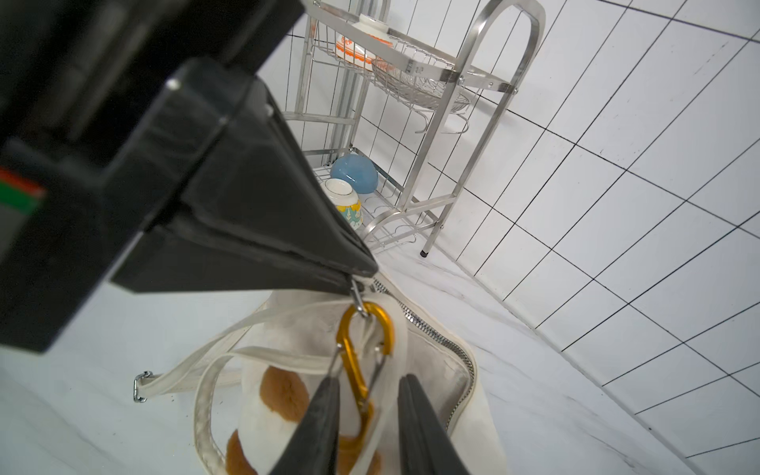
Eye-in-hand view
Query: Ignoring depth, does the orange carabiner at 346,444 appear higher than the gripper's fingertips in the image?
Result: no
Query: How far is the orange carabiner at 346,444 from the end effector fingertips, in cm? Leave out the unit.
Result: 1.9
